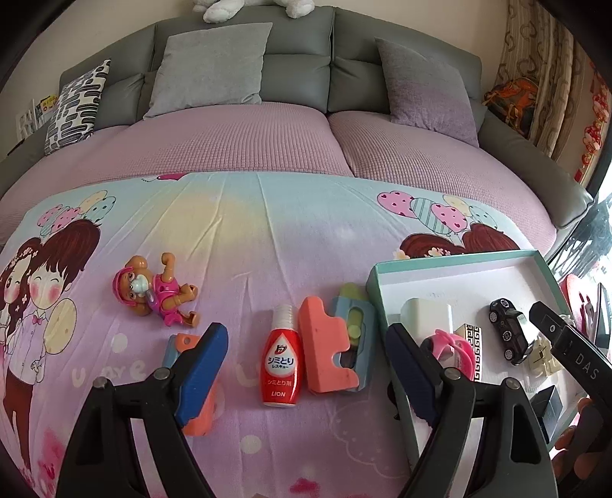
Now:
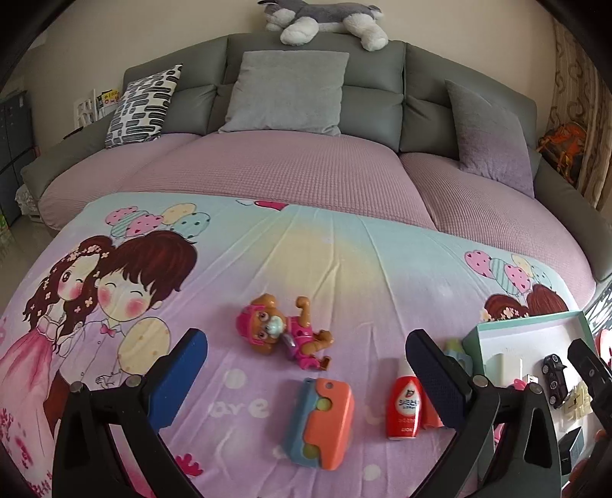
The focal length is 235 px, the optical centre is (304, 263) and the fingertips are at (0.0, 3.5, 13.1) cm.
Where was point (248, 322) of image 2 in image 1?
[119, 284]
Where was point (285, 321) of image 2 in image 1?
[150, 279]
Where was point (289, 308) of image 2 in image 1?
[159, 266]
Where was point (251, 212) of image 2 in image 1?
[151, 187]
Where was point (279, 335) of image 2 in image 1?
[144, 293]
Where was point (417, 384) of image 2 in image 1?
[292, 339]
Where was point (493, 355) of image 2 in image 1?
[407, 300]
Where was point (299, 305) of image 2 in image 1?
[163, 262]
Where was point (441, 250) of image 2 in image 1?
[348, 194]
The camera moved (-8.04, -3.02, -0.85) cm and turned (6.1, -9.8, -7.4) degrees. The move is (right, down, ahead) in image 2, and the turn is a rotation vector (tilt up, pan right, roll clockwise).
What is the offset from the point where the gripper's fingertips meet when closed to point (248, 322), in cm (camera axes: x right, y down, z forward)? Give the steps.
Match in image 1: (119, 284)
Lens distortion: too large to triangulate
Depth by eye ≈ 17.5 cm
Right of the camera ≈ -4.4 cm
Down from the camera ≈ 4.5 cm
Offset = (right, down, depth) - fingertips = (-4.4, 4.5, 17.5) - (0.0, 3.5, 13.1) = (-4.4, 1.0, 4.4) cm
Between the fingers? no
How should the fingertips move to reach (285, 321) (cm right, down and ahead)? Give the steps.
Match in image 1: (150, 279)
Lens distortion: too large to triangulate
Depth by eye ≈ 18.5 cm
Right of the camera = (x - centre x) * depth / focal length = (285 - 304) * 18.5 / 235 = -1.5 cm
Down from the camera = (y - centre y) * depth / focal length = (321 - 263) * 18.5 / 235 = 4.6 cm
Offset = (right, down, depth) - fingertips = (-1.5, 4.6, 18.5) - (0.0, 3.5, 13.1) = (-1.5, 1.1, 5.4) cm
Between the fingers? no
